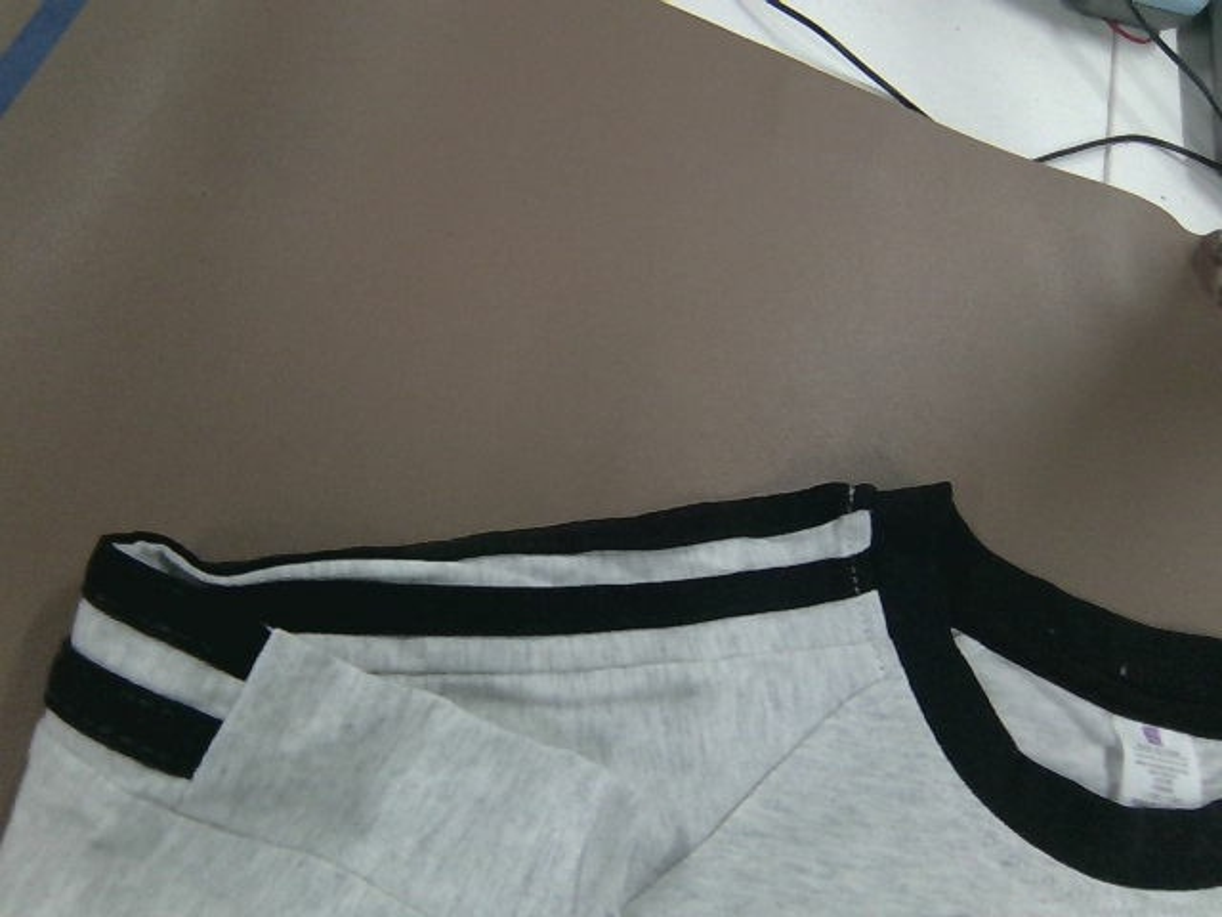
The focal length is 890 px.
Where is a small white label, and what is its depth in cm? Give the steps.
Pixel: (1159, 772)
Opposite edges: (1158, 726), (1158, 807)
Apparent span = 807 - 726 = 81 px
Real span ~ 2.1 cm
Depth = focal length * real span / apparent span = 890 * 2.1 / 81 = 23.1 cm
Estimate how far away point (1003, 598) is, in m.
0.249
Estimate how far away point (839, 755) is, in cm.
22.1
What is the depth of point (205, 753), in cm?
18.7
